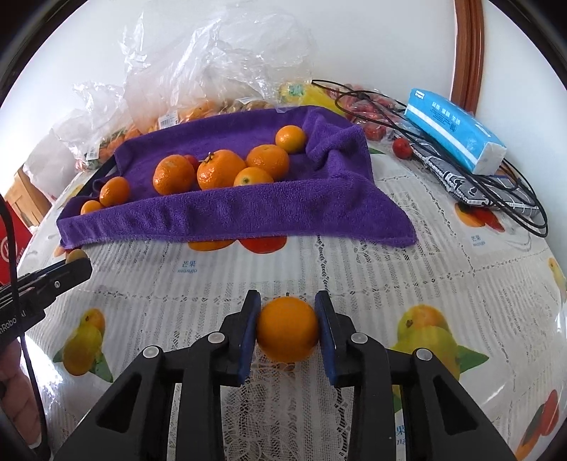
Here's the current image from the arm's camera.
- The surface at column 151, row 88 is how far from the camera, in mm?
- About 245 millimeters.
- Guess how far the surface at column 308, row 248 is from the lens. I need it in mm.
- Depth: 154 millimeters.
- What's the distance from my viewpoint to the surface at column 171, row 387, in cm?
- About 6.1 centimeters.
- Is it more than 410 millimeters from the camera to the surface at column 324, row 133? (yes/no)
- no
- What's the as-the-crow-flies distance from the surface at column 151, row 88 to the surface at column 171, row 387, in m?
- About 0.406 meters.
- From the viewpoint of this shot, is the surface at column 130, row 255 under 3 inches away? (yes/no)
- no
